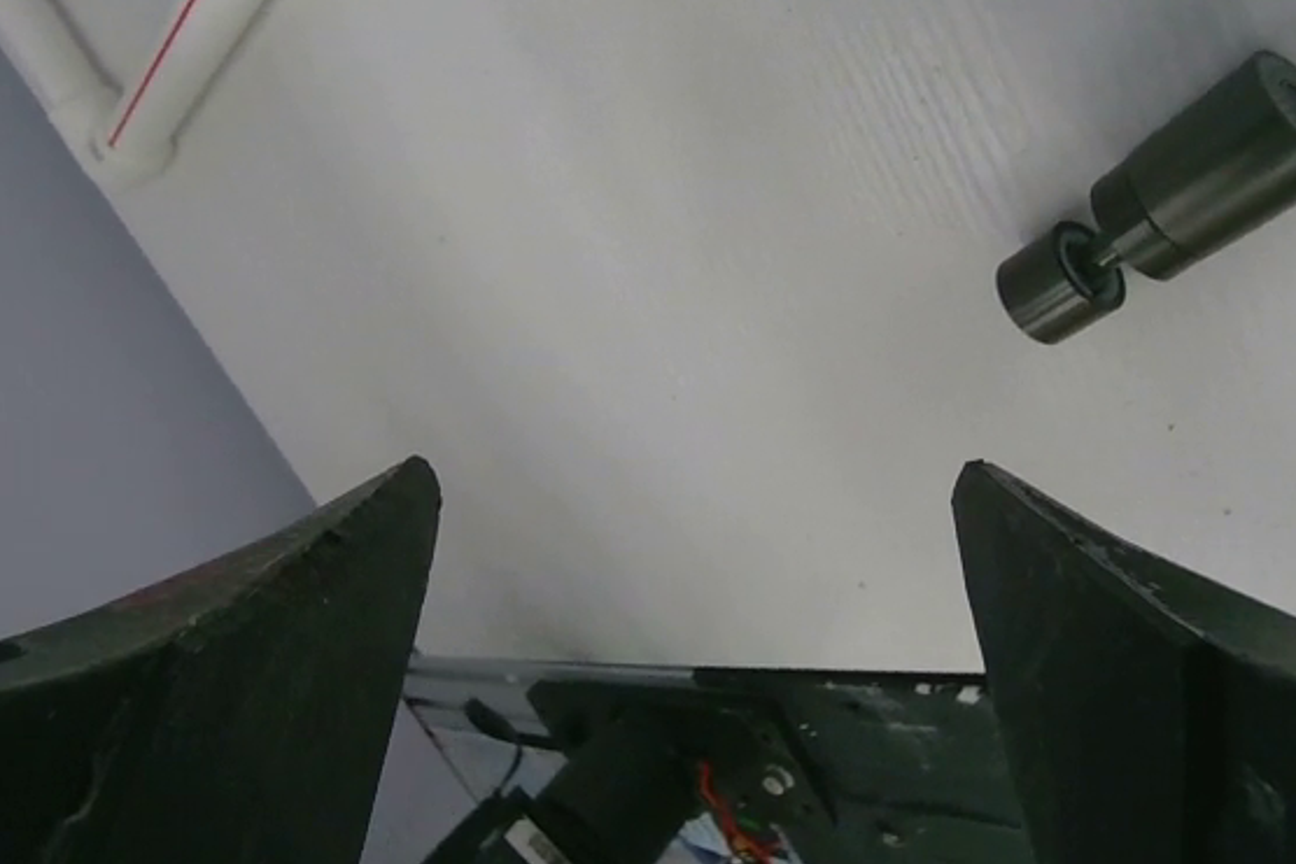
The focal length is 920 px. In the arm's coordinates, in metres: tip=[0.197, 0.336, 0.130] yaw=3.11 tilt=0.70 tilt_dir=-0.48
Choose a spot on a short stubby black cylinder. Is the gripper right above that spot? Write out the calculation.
Short stubby black cylinder: pixel (1178, 196)
Where the gripper would land: (989, 231)
Error right in the image ≈ 0.043 m
Error up in the image ≈ 0.029 m
Image right, in the arm's axes = (cos(yaw), sin(yaw)) = (cos(3.11), sin(3.11)) = (-1.000, 0.032)
Image up, in the arm's axes = (-sin(yaw), cos(yaw)) = (-0.032, -1.000)
Move = error right × image right + error up × image up = 0.043 × (-1.000, 0.032) + 0.029 × (-0.032, -1.000) = (-0.044, -0.028) m
Goal = tip + move = (0.197, 0.336) + (-0.044, -0.028) = (0.153, 0.308) m
Length of the move = √((-0.044)² + (-0.028)²) = 0.052 m
Lined up (within 0.02 m)? 0.052 ≥ 0.02, so no
